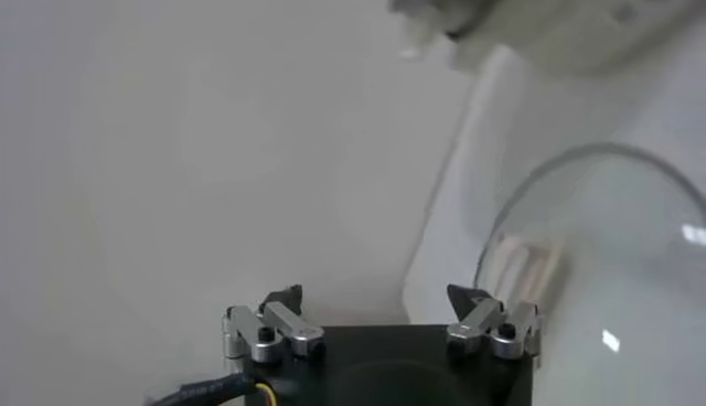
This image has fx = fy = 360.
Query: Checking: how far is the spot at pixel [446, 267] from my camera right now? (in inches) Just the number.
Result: 23.0
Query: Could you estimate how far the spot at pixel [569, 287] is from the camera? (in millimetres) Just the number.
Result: 324
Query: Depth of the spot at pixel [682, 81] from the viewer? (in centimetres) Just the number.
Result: 27.7
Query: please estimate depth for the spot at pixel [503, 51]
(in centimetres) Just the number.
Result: 60.2
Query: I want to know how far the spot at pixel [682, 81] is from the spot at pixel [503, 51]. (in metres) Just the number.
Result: 0.363
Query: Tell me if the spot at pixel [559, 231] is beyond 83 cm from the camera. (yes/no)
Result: No.
